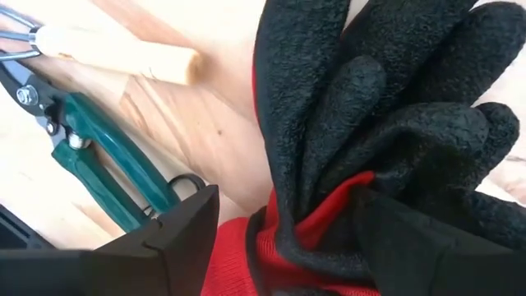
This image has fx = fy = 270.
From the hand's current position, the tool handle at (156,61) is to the left.
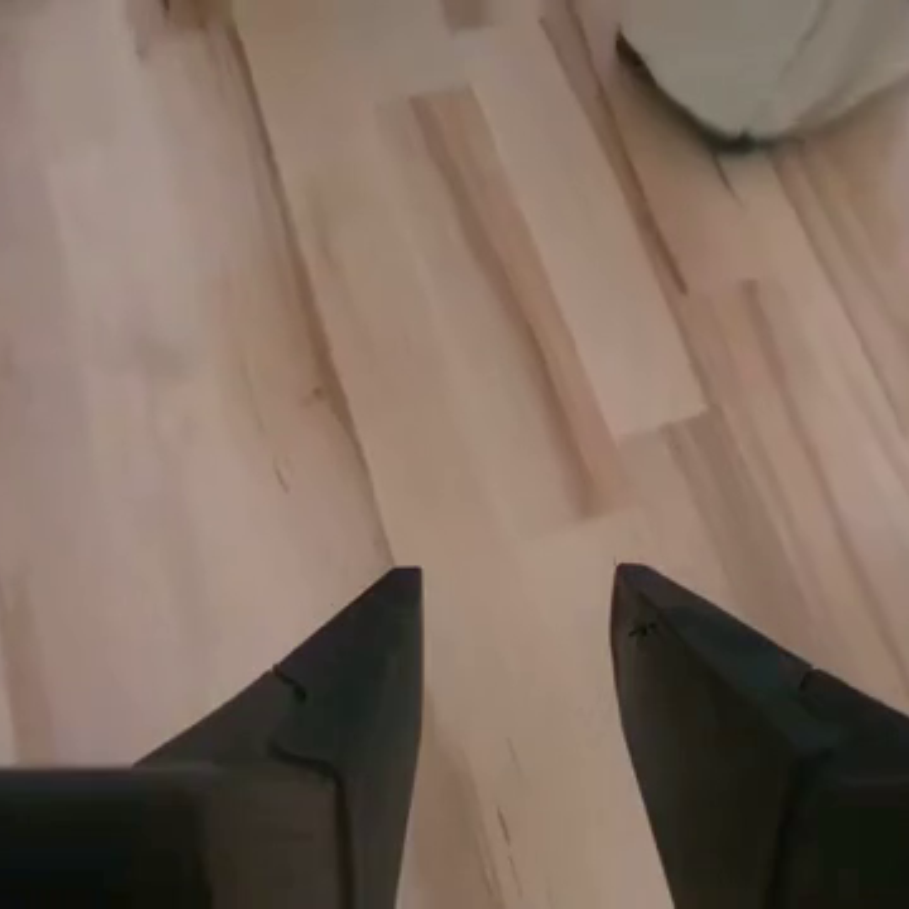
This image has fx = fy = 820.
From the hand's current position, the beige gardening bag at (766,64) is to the right.
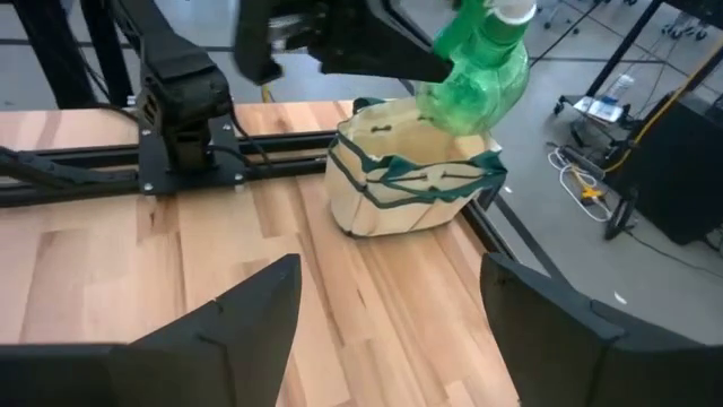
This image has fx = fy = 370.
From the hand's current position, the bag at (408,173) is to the right.
